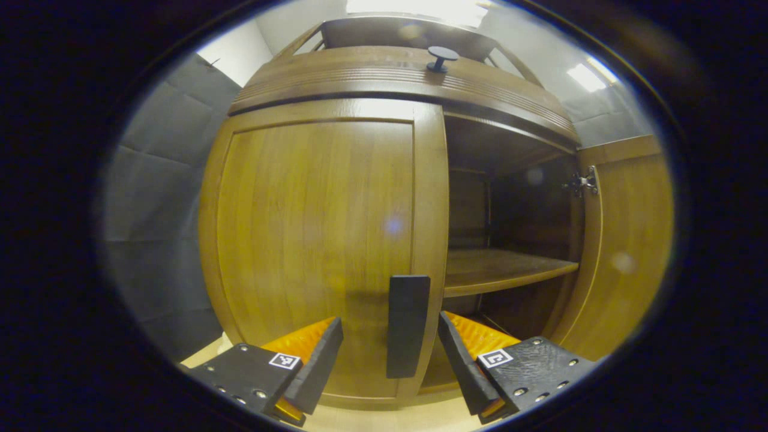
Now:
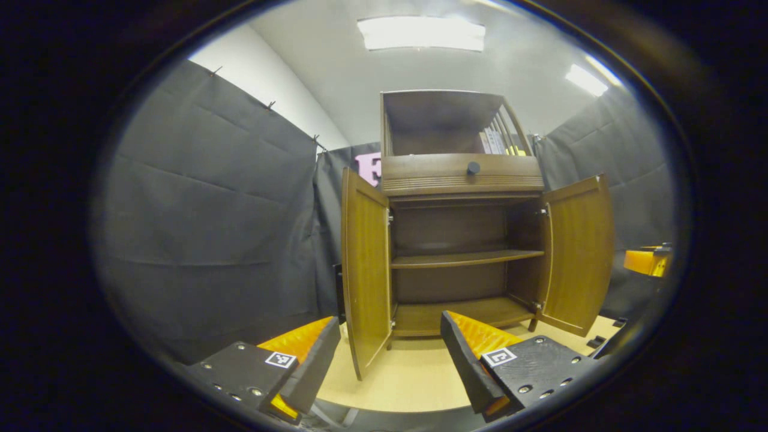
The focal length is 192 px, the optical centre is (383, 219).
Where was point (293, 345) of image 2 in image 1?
on the gripper
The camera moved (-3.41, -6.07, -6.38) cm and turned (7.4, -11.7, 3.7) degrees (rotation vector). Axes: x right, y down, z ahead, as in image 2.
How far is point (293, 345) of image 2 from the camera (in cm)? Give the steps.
Match in image 1: it moves with the camera, so can't triangulate
Depth by eye ≈ 8.4 cm
